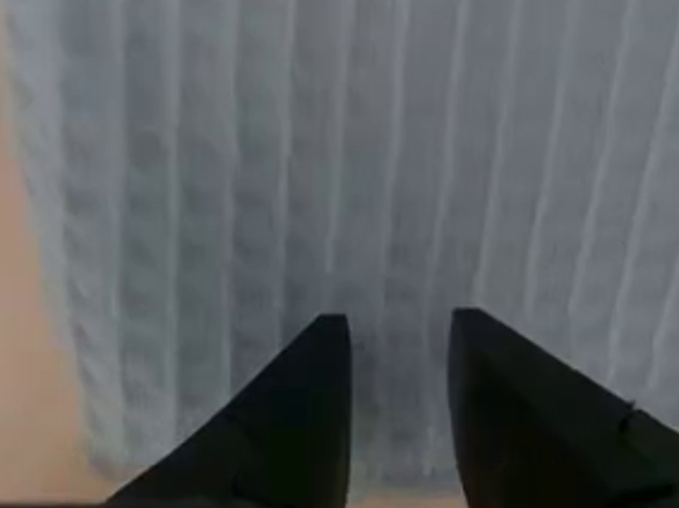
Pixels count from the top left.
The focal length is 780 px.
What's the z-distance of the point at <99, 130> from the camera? 0.114 metres
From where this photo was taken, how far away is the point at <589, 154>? 0.113 metres
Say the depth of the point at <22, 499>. 0.143 metres
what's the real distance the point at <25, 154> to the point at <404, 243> 0.060 metres
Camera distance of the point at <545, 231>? 0.118 metres
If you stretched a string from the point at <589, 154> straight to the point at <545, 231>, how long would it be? 0.013 metres
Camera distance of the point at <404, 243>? 0.120 metres
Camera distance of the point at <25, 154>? 0.116 metres
